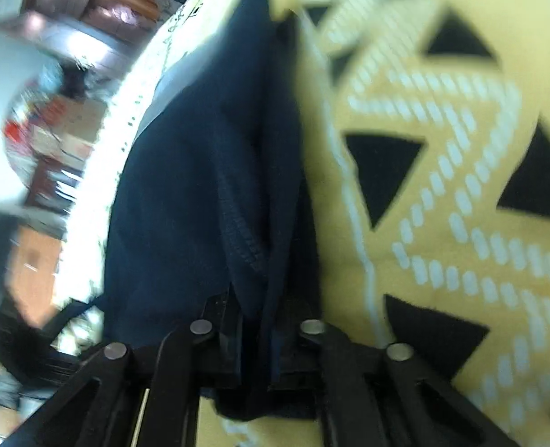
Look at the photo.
Find the distance between the surface at (435, 61) and the camera.
1: 6.0 inches 2: 3.0 inches
2

Need depth of the surface at (59, 253) from the camera.
1: 34.2 inches 2: 24.1 inches 3: 48.7 inches
3

What's the depth to the surface at (288, 231)?
1: 5.5 inches 2: 7.9 inches 3: 2.7 inches 4: 3.9 inches
4

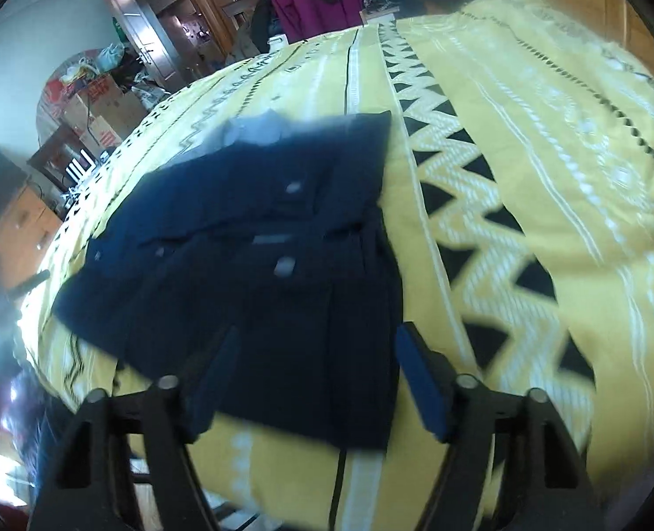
Find the distance between the surface at (349, 69) and the camera.
1: 20.0 inches 2: 31.1 inches
1

Need depth of the surface at (476, 76) from the camera.
1: 27.8 inches 2: 19.8 inches 3: 10.1 inches 4: 14.1 inches
4

What's the depth to the surface at (183, 216)?
1: 19.6 inches 2: 12.4 inches
2

